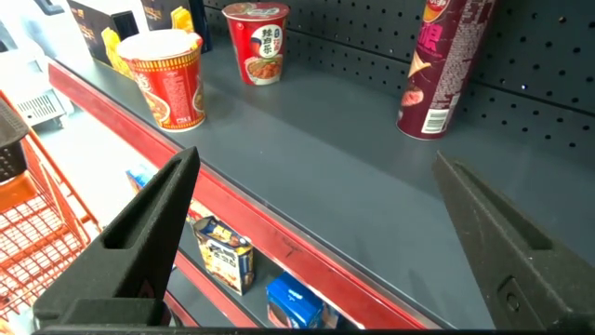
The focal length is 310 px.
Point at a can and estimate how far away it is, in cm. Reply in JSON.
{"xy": [456, 18], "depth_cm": 34.7}
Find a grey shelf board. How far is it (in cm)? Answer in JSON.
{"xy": [300, 139], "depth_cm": 43.7}
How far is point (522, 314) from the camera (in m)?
0.078
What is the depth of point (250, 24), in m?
0.476
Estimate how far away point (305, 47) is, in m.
0.602
